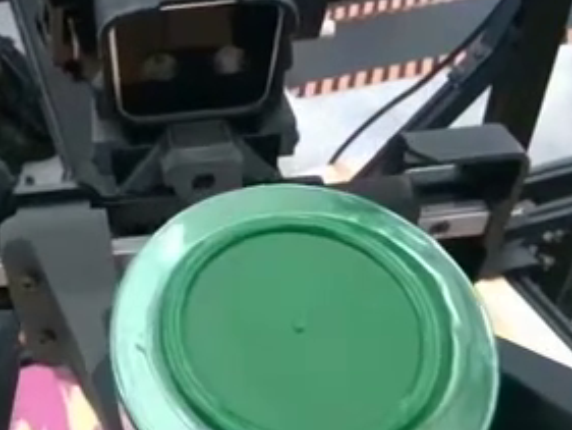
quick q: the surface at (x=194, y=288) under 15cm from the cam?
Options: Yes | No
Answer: Yes
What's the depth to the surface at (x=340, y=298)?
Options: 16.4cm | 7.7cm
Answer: 7.7cm
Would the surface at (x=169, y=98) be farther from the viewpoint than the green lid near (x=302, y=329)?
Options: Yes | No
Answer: Yes
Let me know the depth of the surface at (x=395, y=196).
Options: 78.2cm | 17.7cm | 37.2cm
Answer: 17.7cm
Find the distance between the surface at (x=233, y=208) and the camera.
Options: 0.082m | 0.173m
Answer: 0.082m
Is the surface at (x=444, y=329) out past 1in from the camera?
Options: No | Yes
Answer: Yes
